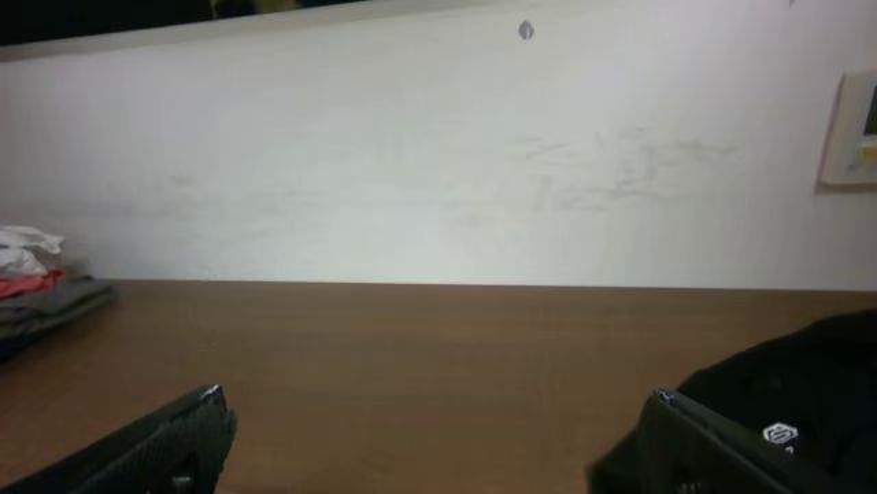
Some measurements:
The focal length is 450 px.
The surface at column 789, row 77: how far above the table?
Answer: roughly 0.260 m
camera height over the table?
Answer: roughly 0.279 m
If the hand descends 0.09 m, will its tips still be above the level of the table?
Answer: yep
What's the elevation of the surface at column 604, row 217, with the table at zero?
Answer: roughly 0.099 m
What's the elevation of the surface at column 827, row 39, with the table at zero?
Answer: roughly 0.296 m
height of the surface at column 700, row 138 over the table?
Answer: roughly 0.196 m
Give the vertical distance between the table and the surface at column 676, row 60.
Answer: roughly 0.287 m
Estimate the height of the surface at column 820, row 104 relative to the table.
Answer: roughly 0.229 m
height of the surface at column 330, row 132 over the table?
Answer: roughly 0.228 m
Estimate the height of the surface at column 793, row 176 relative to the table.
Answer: roughly 0.147 m
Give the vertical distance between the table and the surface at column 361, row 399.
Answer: roughly 0.000 m
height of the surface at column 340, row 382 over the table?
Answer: roughly 0.000 m
